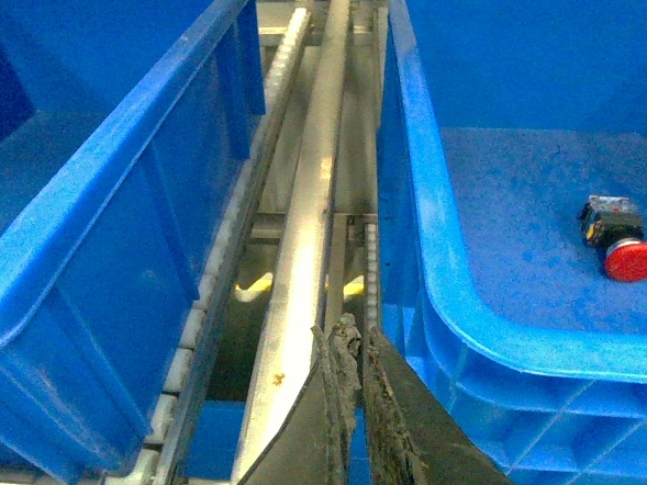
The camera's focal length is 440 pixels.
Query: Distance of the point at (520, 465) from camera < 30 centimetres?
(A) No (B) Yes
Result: B
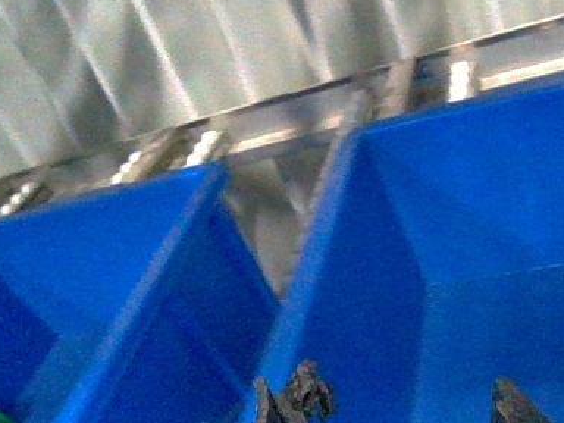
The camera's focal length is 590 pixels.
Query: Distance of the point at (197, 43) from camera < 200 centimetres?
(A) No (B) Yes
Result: B
